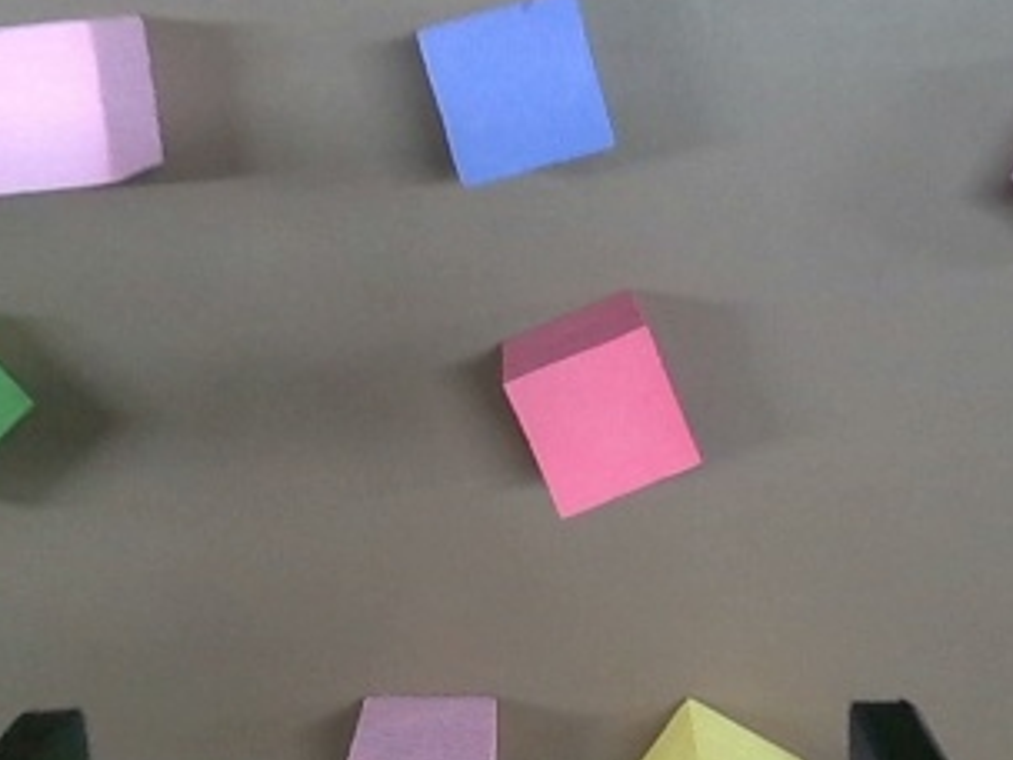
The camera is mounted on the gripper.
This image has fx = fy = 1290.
width of the pink cube at (591, 385) ... 0.06 m
